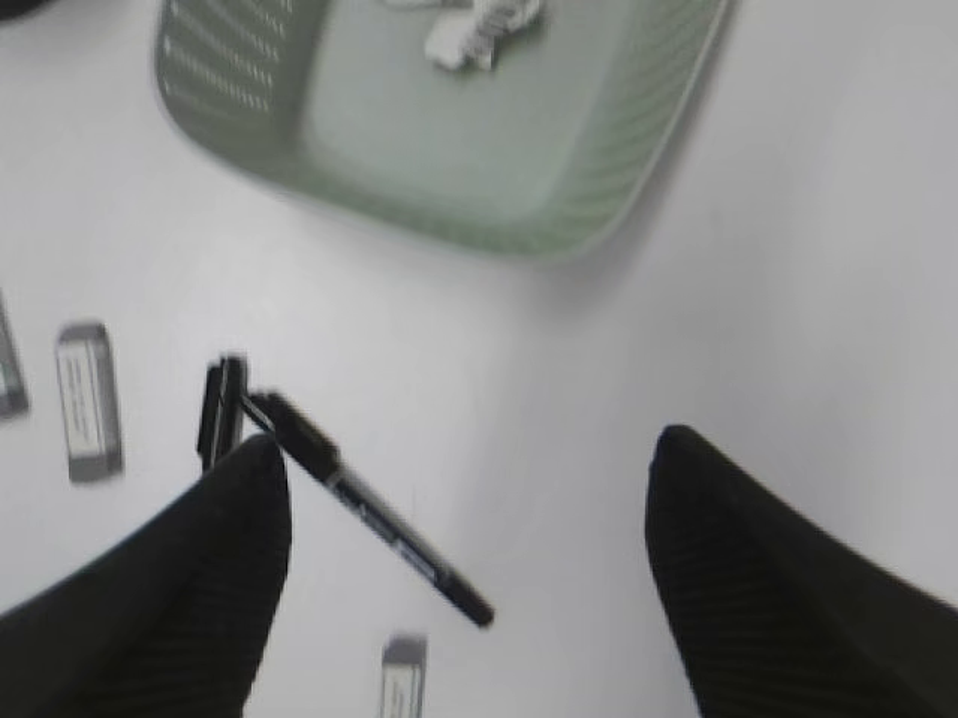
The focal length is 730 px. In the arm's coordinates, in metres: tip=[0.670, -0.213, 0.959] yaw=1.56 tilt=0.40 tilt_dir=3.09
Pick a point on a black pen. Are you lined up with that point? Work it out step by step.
Black pen: pixel (277, 418)
Spot straight below the gripper: (459, 383)
Gap right in the image: about -0.072 m
Gap up in the image: about -0.013 m
Image right, in the arm's axes = (cos(yaw), sin(yaw)) = (cos(1.56), sin(1.56)) = (0.011, 1.000)
Image up, in the arm's axes = (-sin(yaw), cos(yaw)) = (-1.000, 0.011)
Move = gap right * image right + gap up * image up = -0.072 * (0.011, 1.000) + (-0.013) * (-1.000, 0.011) = (0.012, -0.072) m
Target = tip + move = (0.670, -0.213) + (0.012, -0.072) = (0.682, -0.285) m
Distance to move = sqrt(0.012^2 + (-0.072)^2) = 0.073 m
Lined up (within 0.02 m)? 0.073 >= 0.02, so no
